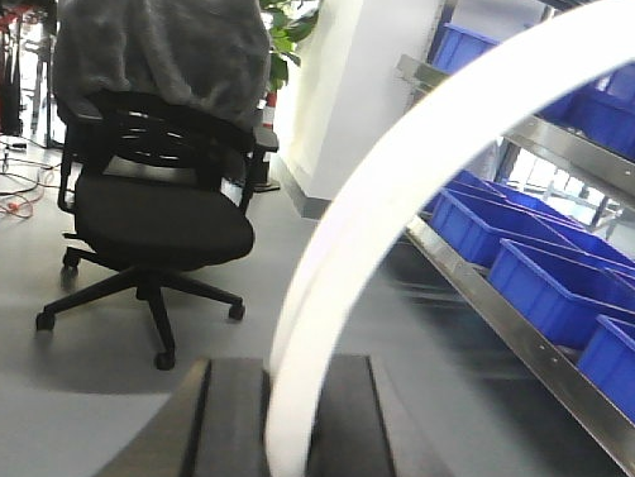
Which one is less deep in the scene, the point at (306, 58) or the metal shelf located at (519, 323)?
the metal shelf located at (519, 323)

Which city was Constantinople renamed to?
Istanbul

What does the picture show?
A curved white tube-like object close to the camera, with a black office chair behind it and blue bins on metal shelves to the right.

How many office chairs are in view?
There is one office chair in view.

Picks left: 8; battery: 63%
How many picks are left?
There are 8 picks left.

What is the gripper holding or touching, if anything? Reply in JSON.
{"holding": "curved white tube-like object"}

Need depth of the PVC pipe located at (431, 160) from the camera.
0.08 m

